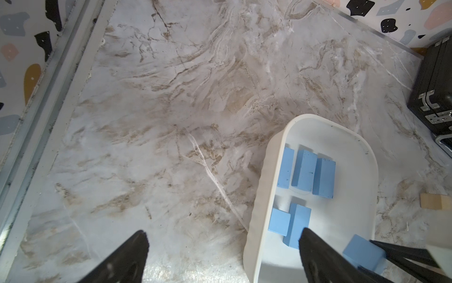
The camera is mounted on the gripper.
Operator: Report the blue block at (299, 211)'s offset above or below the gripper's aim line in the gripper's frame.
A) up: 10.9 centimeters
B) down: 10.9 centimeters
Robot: B
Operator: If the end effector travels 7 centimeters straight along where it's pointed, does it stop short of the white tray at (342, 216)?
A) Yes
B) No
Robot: A
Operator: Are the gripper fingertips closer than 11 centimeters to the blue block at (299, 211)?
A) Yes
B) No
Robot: B
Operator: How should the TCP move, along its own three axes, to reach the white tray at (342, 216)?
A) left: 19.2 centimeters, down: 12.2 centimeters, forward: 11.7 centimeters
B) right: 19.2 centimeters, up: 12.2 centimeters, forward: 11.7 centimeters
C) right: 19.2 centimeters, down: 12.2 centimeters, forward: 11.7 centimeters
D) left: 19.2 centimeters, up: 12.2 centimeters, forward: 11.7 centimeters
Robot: C
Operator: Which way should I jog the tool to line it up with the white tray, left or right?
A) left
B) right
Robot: B
